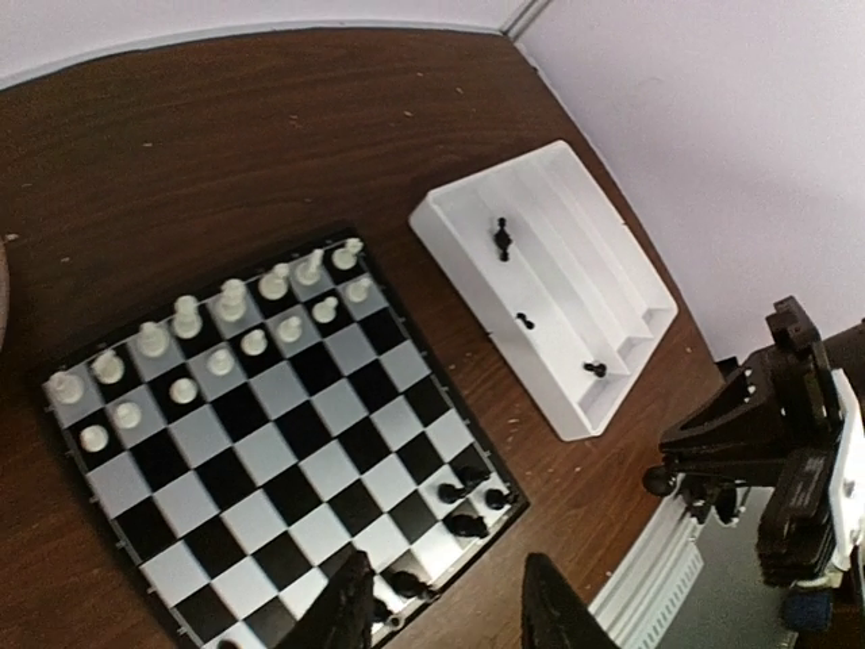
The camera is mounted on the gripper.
Input: How far is the board located at 311,453 from where the fingertips are (metres)?
Output: 0.219
Input: In the direction the gripper is pointing, how far off is the white chessmen located at 343,257 (metres)?
Output: 0.277
Input: Exercise: find the lateral displacement from the fingertips to the white chessmen located at 343,257. Report lengths in metres. Count right as positive.
Output: -0.082
